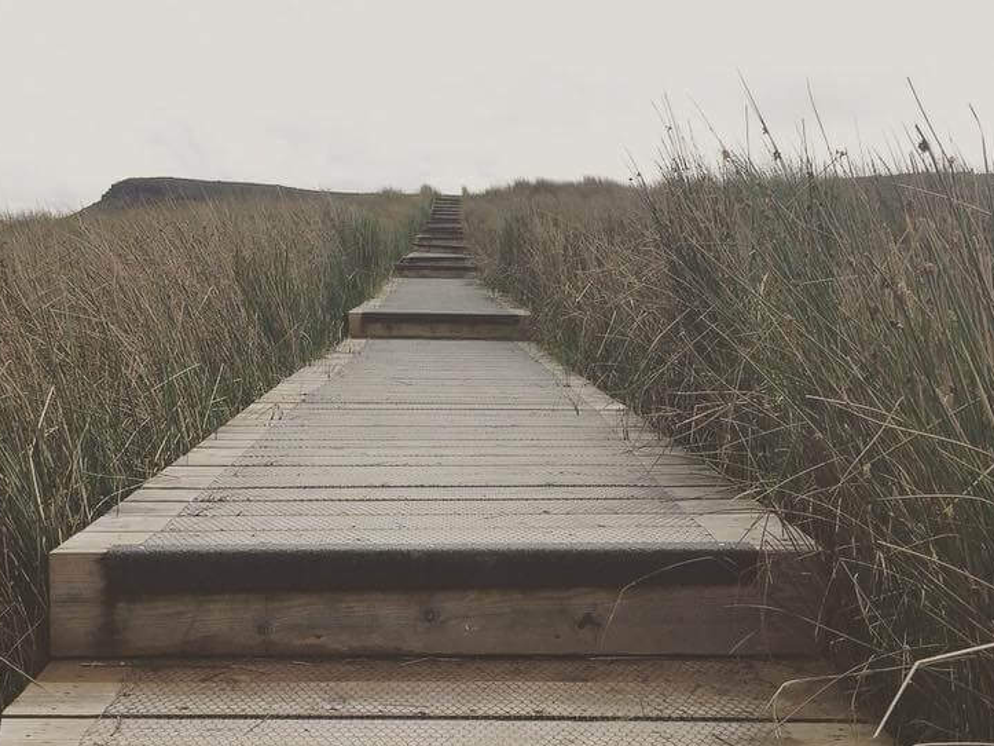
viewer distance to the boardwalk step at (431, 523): 205 cm
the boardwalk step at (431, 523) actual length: 113 cm
